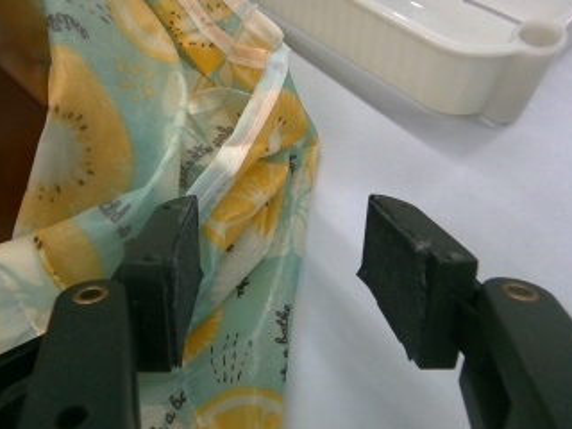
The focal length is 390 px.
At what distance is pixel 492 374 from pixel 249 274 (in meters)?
0.088

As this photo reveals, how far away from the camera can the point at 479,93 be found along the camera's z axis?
156mm

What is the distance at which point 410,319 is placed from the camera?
83 mm

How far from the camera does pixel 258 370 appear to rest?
0.122m

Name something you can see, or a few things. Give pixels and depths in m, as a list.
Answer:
- cloth bag [86,152]: 0.088 m

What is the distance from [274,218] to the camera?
5.75 inches

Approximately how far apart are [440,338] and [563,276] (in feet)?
0.275

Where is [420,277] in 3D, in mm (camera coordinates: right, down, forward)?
(26, 12, 78)

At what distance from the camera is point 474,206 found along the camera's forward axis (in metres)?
0.152

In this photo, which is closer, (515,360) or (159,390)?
(515,360)

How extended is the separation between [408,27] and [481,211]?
0.248 feet

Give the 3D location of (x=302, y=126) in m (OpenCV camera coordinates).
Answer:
(0.006, -0.033, 0.148)

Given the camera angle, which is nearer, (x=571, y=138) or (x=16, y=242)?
(x=16, y=242)

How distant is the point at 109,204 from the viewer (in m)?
0.088

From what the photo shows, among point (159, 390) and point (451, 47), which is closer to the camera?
point (159, 390)

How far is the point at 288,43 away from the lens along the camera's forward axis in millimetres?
212

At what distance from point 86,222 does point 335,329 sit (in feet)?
0.291

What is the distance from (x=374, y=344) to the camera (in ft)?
0.434
